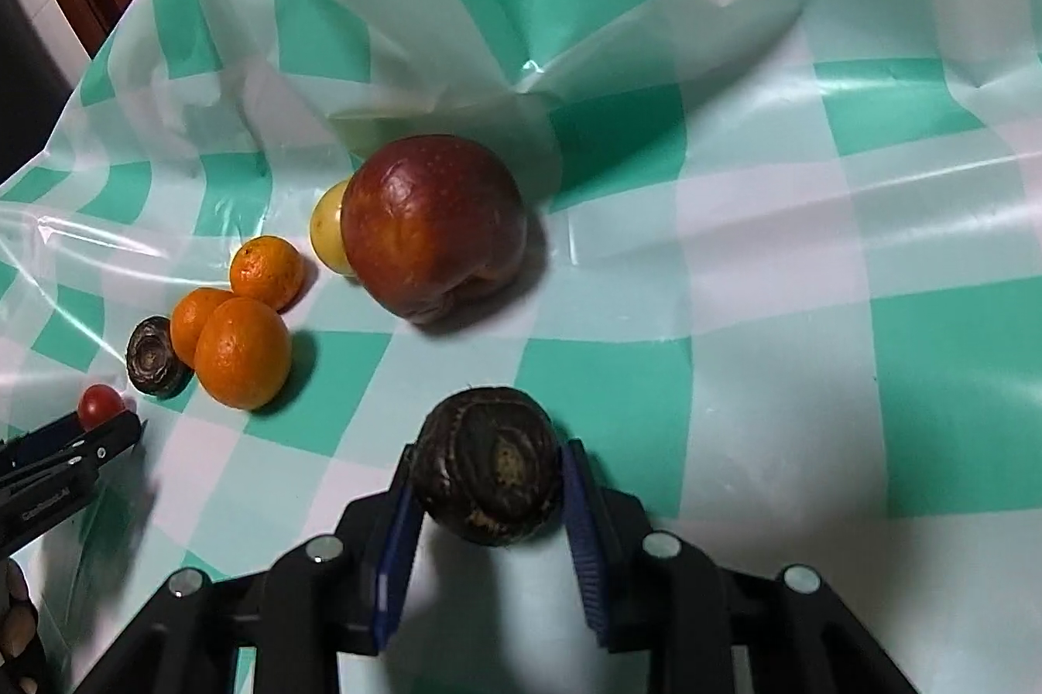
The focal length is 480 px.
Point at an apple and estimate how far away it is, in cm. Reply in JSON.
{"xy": [434, 226], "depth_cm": 13.8}
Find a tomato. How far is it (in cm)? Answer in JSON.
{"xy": [100, 405], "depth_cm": 19.0}
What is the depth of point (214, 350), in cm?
16.1
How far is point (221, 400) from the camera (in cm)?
16.6
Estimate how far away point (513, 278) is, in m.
0.172
